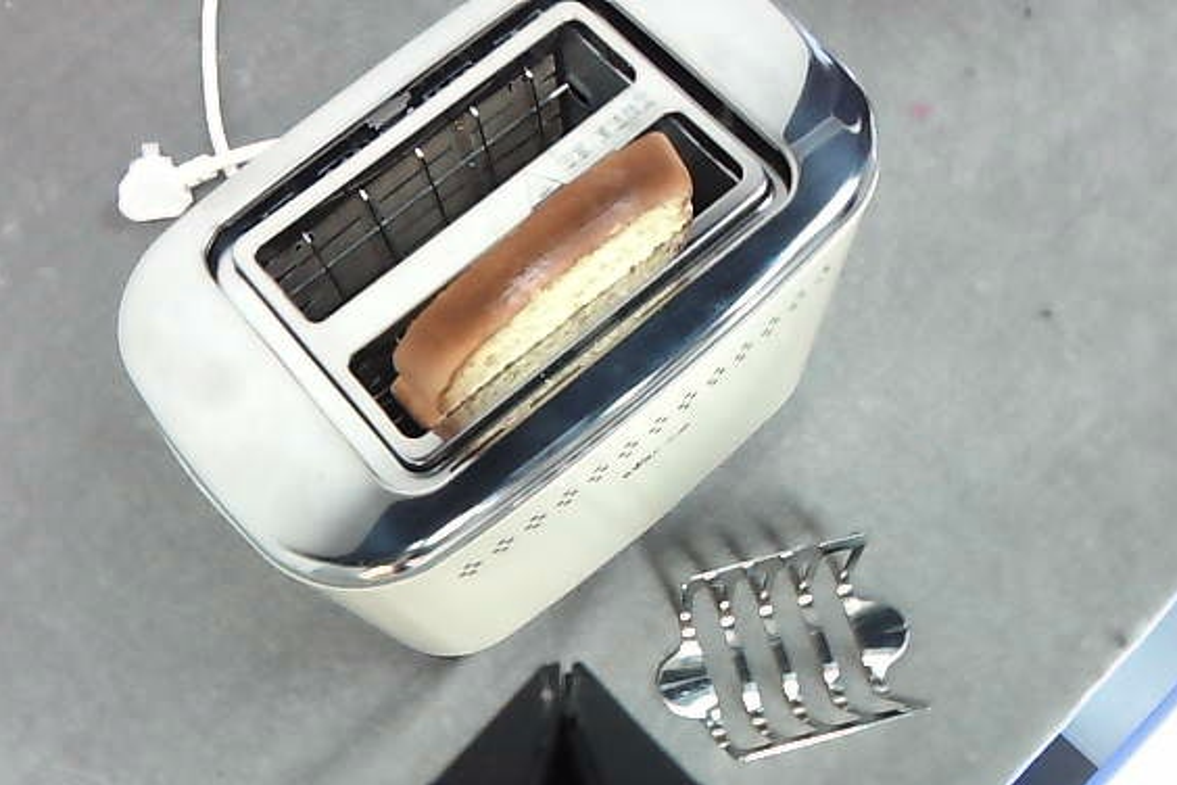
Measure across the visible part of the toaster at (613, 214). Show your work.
Physical size ~ 24.4 cm
Opposite edges: (230, 519), (821, 49)
Size in pixels = sqrt((821 - 230)**2 + (519 - 49)**2) = 755 px
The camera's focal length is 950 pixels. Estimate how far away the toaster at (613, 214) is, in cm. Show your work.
Distance = focal length * physical size / size in pixels = 950 * 24.4 / 755 = 30.7 cm
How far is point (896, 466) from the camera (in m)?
0.460
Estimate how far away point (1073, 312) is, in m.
0.476
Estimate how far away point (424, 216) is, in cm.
35.8
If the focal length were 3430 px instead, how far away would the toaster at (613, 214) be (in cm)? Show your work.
Distance = focal length * physical size / size in pixels = 3430 * 24.4 / 755 = 110.9 cm
